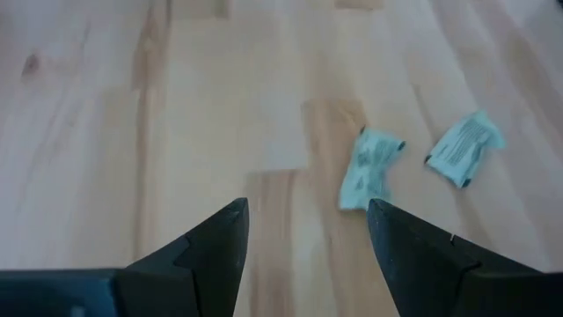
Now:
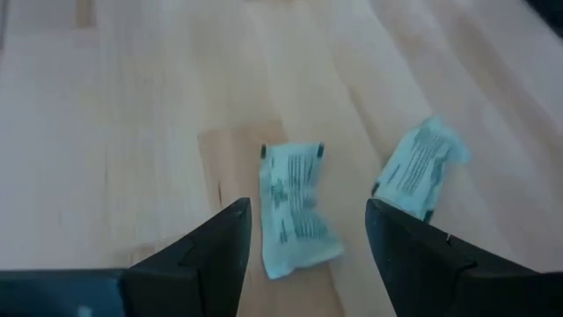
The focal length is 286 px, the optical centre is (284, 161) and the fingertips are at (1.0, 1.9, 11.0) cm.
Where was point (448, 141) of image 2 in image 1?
[488, 131]
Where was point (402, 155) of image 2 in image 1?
[450, 137]
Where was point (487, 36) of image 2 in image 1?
[536, 54]
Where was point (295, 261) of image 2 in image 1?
[361, 203]
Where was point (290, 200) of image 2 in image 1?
[371, 166]
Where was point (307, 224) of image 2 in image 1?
[377, 186]
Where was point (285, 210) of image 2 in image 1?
[366, 171]
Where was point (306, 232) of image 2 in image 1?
[375, 190]
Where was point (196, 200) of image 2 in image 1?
[298, 147]
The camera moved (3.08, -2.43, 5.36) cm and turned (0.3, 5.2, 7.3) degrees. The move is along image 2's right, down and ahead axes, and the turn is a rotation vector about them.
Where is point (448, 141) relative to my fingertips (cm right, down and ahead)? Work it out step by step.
Same point in image 1: (488, 131)
Lens distortion: small
With the camera's turn undone = (488, 131) rotated by (-0.3, -5.2, -7.3) degrees = (446, 112)
Disparity in y = 112 - 141 = -29 px
Pixels from centre = 112 - 161 = -49 px
Depth = (focal length * move down - pixels from centre * move ahead) / disparity = (286 * (-2.43) - (-49) * 5.36) / (-29) = (-694.98 - (-262.64)) / (-29) = -432.34 / (-29) = 14.9 cm
Right of the camera = (x - centre x) * depth / focal length = (448 - 284) * 14.9 / 286 = 8.5 cm
Down from the camera = (y - centre y) * depth / focal length = (141 - 161) * 14.9 / 286 = -1.0 cm
Offset = (right, down, depth) - fingertips = (8.5, -1.0, 14.9) - (1.0, 1.9, 11.0) = (7.5, -2.9, 3.9) cm
Between the fingers? no
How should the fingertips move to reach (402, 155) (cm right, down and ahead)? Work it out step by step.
Same point in image 1: (450, 137)
Lens distortion: small
With the camera's turn undone = (450, 137) rotated by (-0.3, -5.2, -7.3) degrees = (413, 121)
Disparity in y = 121 - 155 = -34 px
Pixels from centre = 121 - 161 = -40 px
Depth = (focal length * move down - pixels from centre * move ahead) / disparity = (286 * (-2.43) - (-40) * 5.36) / (-34) = (-694.98 - (-214.4)) / (-34) = -480.58 / (-34) = 14.1 cm
Right of the camera = (x - centre x) * depth / focal length = (402 - 284) * 14.1 / 286 = 5.8 cm
Down from the camera = (y - centre y) * depth / focal length = (155 - 161) * 14.1 / 286 = -0.3 cm
Offset = (right, down, depth) - fingertips = (5.8, -0.3, 14.1) - (1.0, 1.9, 11.0) = (4.8, -2.2, 3.1) cm
Between the fingers? no
